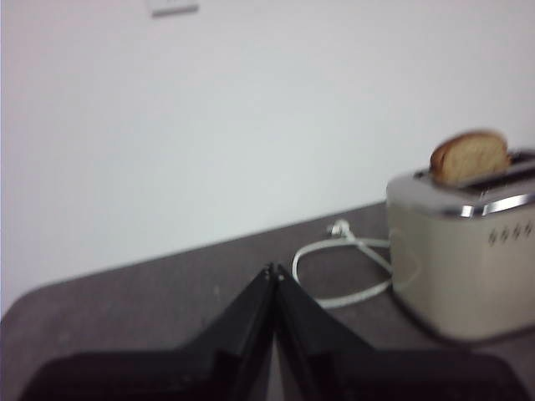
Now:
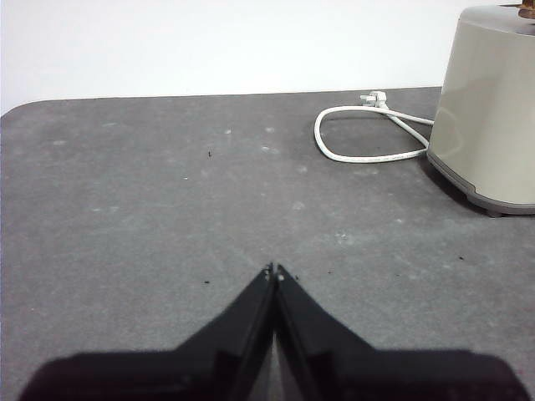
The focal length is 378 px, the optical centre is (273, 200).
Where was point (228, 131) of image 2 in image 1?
[216, 290]
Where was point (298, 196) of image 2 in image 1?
hidden
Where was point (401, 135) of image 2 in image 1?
[369, 263]
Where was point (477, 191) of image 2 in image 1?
[442, 329]
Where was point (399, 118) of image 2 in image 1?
[364, 246]
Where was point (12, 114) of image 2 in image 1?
[14, 310]
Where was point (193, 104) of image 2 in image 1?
[180, 264]
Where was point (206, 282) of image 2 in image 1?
out of view
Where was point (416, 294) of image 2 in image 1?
out of view
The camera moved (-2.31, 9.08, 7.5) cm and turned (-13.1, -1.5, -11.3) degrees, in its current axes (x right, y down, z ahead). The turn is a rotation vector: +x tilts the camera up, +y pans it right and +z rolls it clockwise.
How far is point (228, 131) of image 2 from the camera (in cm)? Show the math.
Same point in image 1: (216, 290)
Lens distortion: small
Corrected for the turn = (216, 290) rotated by (13.1, 1.5, 11.3) degrees = (220, 191)
Parallax in y = 191 − 131 = 60 px
Pixels from centre = 191 − 200 = -9 px
Depth = (focal length × move down − pixels from centre × move ahead) ÷ parallax = (378 × 9.08 − (-9) × 7.5) ÷ 60 = (3432.24 − (-67.5)) ÷ 60 = 3499.74 ÷ 60 = 58.3 cm
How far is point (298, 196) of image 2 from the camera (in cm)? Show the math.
Same point in image 1: hidden, so can't triangulate
Depth ≈ 42.0 cm
